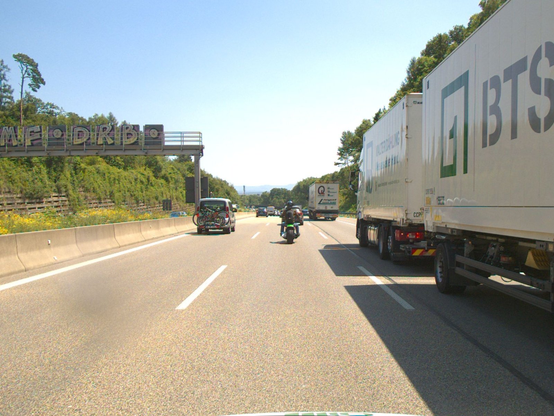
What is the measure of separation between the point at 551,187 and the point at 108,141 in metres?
42.8

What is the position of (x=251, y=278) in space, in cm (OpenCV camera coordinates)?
(-53, 140, 1178)

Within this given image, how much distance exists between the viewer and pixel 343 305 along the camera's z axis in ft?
28.1

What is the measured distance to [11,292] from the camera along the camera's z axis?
993 cm

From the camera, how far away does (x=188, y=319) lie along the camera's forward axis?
7458 mm

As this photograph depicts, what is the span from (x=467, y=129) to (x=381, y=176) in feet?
25.5

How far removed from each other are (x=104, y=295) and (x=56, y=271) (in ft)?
12.9

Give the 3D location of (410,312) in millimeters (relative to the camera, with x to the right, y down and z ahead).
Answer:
(1940, 1443, 8085)

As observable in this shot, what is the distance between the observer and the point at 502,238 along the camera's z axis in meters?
8.69

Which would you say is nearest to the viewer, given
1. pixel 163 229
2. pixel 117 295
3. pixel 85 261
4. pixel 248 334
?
pixel 248 334

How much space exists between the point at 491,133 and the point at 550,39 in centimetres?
185

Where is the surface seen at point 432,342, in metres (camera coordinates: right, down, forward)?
(1.76, 1.45, 6.26)

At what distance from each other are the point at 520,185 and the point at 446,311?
2.30 metres

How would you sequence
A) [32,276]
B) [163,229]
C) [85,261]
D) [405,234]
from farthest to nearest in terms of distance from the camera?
[163,229], [85,261], [405,234], [32,276]

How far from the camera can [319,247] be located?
20.1 meters

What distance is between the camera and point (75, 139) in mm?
45190

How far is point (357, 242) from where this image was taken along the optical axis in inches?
904

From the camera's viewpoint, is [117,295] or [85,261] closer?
[117,295]

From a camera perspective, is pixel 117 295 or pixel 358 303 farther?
pixel 117 295

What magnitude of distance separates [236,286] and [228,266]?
352 cm

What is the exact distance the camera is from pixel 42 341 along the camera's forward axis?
636 cm

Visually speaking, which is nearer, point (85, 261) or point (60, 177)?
point (85, 261)

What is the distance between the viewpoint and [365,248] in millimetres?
20290
